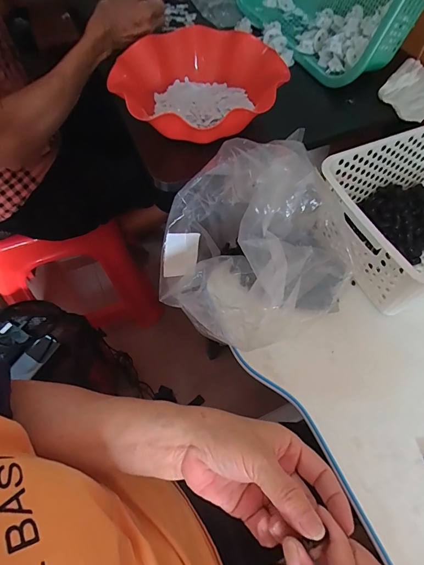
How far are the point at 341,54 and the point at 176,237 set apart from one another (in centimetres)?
42.1

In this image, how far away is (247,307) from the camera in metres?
0.381

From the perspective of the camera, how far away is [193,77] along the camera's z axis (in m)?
0.574

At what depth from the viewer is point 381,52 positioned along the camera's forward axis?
54.7 centimetres

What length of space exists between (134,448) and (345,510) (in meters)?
0.165

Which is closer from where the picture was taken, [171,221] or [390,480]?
[390,480]

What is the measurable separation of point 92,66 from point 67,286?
33.48 inches

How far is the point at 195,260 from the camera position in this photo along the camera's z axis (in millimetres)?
492

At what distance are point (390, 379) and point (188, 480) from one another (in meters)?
0.275

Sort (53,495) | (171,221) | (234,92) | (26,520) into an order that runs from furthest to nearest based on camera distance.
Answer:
(234,92)
(171,221)
(53,495)
(26,520)

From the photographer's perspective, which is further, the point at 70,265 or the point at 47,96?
the point at 70,265

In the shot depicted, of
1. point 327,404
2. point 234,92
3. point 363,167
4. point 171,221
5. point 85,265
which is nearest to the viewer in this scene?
point 327,404

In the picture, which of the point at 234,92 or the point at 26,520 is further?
the point at 234,92

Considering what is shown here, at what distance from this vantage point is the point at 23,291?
85.3cm

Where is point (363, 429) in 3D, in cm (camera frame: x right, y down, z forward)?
(17.0, 16.5, 39.1)

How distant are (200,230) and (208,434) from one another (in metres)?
0.284

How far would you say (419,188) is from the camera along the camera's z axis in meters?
0.566

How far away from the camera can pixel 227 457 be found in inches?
9.95

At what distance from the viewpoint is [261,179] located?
0.350 metres

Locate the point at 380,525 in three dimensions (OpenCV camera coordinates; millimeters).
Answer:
(166, 239, 344)

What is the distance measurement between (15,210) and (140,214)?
263 mm

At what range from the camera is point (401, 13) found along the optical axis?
0.517 m

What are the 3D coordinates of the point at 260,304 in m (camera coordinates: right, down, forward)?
(0.050, 0.023, 0.366)
